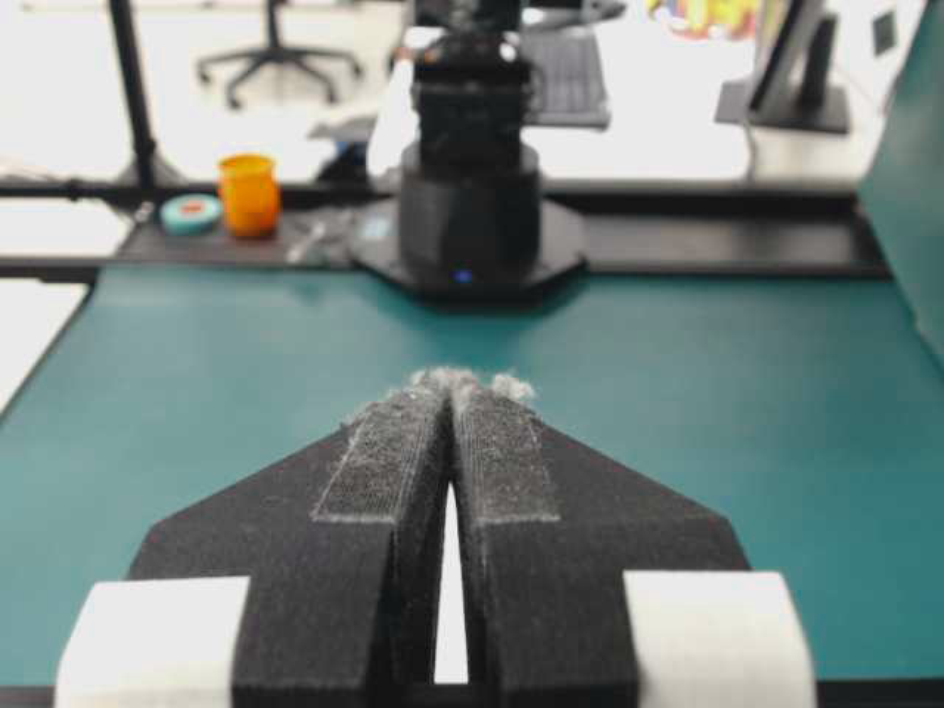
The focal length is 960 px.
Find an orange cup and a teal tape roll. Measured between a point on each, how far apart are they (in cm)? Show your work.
Orange cup: at (250, 193), depth ≈ 86.4 cm
Teal tape roll: at (191, 216), depth ≈ 89.3 cm
Gap across the image ≈ 6.3 cm
Depth gap = 89.3 - 86.4 = 2.9 cm
Straight-line distance = √(gap across the image² + depth gap²) = √(6.3² + 2.9²) = 6.9 cm
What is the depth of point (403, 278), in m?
0.783
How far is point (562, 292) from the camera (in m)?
0.815
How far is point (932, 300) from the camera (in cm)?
74.4
